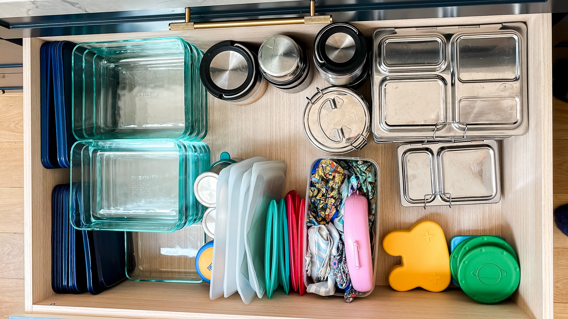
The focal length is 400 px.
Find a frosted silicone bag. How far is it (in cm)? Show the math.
Pixel: (234, 222)
Endpoints: (226, 296), (242, 161)
Size in the image = sqrt((242 - 226)^2 + (296 - 161)^2) = 136 px
Physical size: about 21.9 cm
Depth = focal length * physical size / size in the image = 400 * 21.9 / 136 = 64.4 cm
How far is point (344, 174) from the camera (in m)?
0.695
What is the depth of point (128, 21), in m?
0.629
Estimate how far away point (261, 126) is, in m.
0.776
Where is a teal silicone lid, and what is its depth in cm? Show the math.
Pixel: (283, 248)
Endpoints: (282, 199), (287, 294)
Size in the image = sqrt((287 - 282)^2 + (294 - 199)^2) = 95 px
Physical size: about 16.1 cm
Depth = focal length * physical size / size in the image = 400 * 16.1 / 95 = 67.8 cm
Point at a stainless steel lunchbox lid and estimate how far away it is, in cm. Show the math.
Pixel: (450, 82)
Endpoints: (373, 87), (526, 77)
Size in the image = sqrt((526 - 373)^2 + (87 - 77)^2) = 153 px
Physical size: about 24.6 cm
Depth = focal length * physical size / size in the image = 400 * 24.6 / 153 = 64.3 cm
